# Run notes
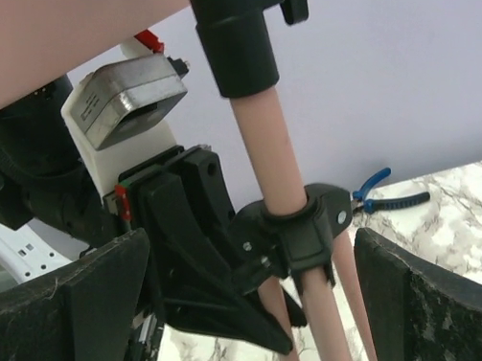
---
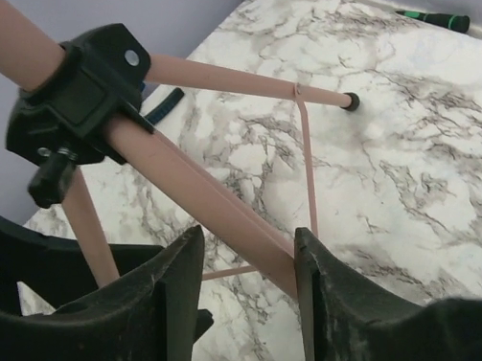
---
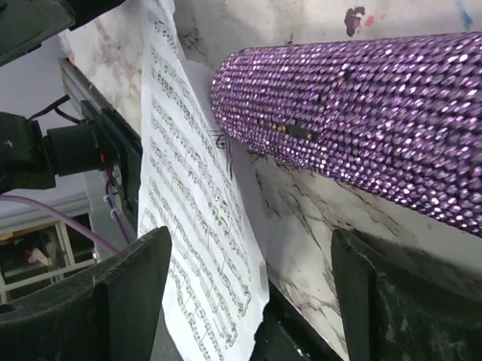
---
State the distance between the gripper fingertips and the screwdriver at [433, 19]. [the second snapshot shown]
Roughly 15.4 inches.
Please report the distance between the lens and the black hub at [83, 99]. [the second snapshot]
About 5.9 inches.
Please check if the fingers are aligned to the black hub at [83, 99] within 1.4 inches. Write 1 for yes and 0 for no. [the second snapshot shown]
0
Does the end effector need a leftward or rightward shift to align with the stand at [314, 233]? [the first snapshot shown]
Right for the stand at [314, 233].
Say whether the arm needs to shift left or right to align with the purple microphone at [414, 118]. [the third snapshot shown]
From what I can see, right.
